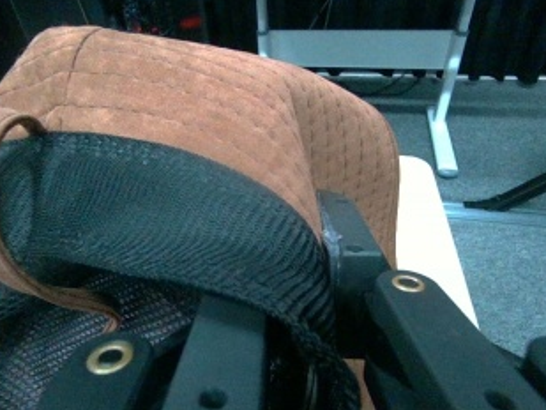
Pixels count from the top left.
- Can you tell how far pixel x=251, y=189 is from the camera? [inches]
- roughly 3.1 in
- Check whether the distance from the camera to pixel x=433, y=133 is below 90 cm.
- no
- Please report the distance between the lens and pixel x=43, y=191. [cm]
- roughly 7.7 cm
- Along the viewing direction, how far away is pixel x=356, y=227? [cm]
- roughly 9.1 cm
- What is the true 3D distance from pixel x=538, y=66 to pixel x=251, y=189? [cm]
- roughly 231.1 cm
